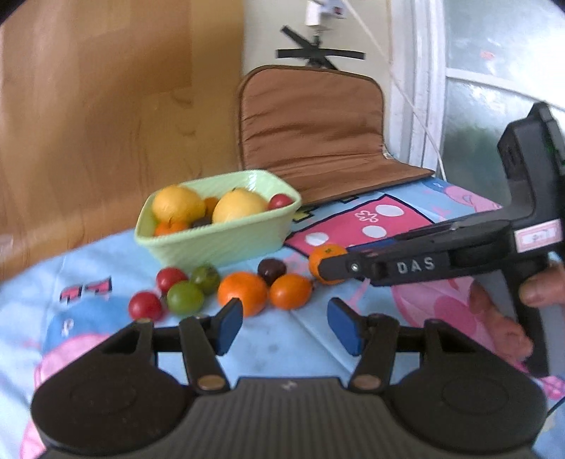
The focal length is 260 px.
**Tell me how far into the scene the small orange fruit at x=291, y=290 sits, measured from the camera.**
19.6cm

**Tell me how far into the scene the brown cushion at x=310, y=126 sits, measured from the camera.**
47.8cm

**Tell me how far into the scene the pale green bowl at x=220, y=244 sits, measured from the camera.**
23.9cm

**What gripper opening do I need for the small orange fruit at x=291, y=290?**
3.0cm

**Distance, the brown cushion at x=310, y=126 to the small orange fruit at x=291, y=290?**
38.7cm

